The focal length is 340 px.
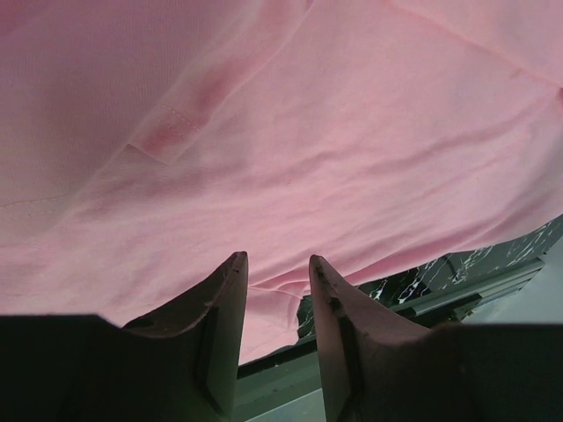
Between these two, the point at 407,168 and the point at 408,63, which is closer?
the point at 408,63

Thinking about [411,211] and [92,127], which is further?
[411,211]

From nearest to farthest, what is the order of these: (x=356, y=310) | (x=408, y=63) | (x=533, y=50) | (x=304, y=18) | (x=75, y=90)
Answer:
(x=356, y=310) → (x=75, y=90) → (x=304, y=18) → (x=408, y=63) → (x=533, y=50)

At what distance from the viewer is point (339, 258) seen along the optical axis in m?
0.280

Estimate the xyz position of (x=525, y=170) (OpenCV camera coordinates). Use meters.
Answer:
(0.245, -0.044, 0.342)

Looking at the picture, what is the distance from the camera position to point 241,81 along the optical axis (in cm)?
14.6

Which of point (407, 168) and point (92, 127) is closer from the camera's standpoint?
point (92, 127)

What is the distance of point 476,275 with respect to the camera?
50.4 centimetres

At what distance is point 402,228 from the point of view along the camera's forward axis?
30.0cm

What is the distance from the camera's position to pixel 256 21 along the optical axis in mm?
134

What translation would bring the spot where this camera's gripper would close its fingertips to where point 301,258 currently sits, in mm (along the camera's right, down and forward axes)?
(15, 14, 105)

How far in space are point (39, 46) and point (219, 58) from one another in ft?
0.197

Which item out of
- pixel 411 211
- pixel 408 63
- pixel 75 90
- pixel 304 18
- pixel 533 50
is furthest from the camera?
pixel 411 211

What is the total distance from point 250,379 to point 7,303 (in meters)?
0.248

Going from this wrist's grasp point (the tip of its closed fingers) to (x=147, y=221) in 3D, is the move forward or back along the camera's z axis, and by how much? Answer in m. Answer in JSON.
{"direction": "forward", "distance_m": 0.022}

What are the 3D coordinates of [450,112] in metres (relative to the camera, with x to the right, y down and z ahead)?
(0.111, -0.068, 0.225)

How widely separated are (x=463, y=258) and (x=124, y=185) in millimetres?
411

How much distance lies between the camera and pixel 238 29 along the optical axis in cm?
13.3

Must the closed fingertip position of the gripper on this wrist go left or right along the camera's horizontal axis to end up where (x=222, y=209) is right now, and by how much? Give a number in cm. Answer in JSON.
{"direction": "left", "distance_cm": 3.1}

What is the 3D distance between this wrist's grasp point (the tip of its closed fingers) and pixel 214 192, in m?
0.054

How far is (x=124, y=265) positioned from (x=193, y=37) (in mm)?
120

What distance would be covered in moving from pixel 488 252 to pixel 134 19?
494 millimetres

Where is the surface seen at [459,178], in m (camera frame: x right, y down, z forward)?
(0.150, -0.030, 0.290)

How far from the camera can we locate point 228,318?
100 mm

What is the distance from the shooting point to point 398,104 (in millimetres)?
199

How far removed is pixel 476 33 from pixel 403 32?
5.5 cm

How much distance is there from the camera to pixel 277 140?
0.574 ft
